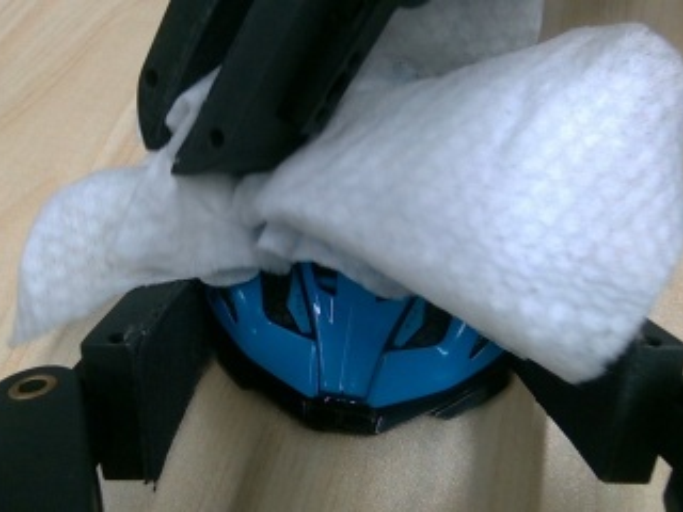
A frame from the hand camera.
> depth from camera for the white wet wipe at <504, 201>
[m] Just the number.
0.063
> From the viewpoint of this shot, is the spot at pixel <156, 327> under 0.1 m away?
yes
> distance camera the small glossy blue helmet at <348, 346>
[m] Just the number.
0.082
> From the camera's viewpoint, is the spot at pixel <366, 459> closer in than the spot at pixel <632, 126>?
no
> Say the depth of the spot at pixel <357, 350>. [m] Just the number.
0.082
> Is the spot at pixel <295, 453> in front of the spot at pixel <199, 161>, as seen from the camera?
no
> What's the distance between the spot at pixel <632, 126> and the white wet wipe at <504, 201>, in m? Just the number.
0.019
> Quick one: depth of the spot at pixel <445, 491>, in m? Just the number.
0.094
